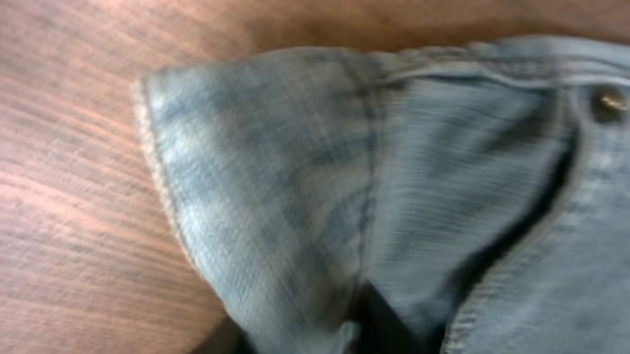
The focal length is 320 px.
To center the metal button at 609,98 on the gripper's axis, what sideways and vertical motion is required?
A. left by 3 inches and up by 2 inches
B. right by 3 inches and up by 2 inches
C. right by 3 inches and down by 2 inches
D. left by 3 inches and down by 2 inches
B

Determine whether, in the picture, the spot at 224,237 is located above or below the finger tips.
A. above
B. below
A

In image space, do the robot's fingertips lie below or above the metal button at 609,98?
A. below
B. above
A

